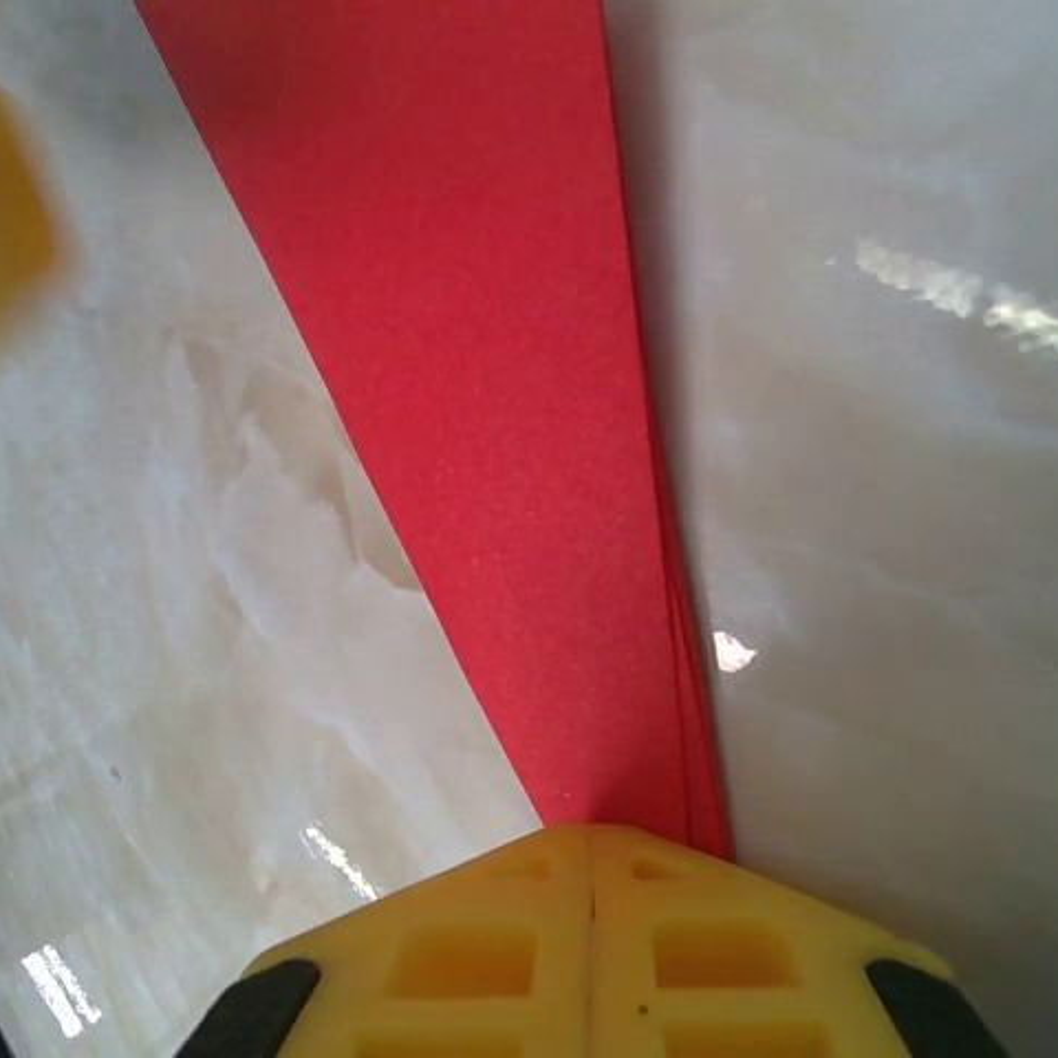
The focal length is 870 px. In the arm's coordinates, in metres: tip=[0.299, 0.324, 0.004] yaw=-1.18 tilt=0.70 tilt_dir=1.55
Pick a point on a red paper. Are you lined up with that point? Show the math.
Red paper: pixel (415, 155)
Where the gripper would land if lowered straight down: (601, 865)
Error right in the picture ≈ -0.020 m
Error up in the picture ≈ 0.074 m
Picture right, in the arm's axes = (cos(yaw), sin(yaw)) = (cos(-1.18), sin(-1.18)) = (0.381, -0.925)
Picture up, in the arm's axes = (-sin(yaw), cos(yaw)) = (0.925, 0.381)
Move = error right × picture right + error up × picture up = -0.020 × (0.381, -0.925) + 0.074 × (0.925, 0.381) = (0.061, 0.047) m
New position = tip + move = (0.299, 0.324) + (0.061, 0.047) = (0.360, 0.371) m
Length of the move = √(0.061² + 0.047²) = 0.077 m
Lined up (within 0.02 m)? 0.077 ≥ 0.02, so no
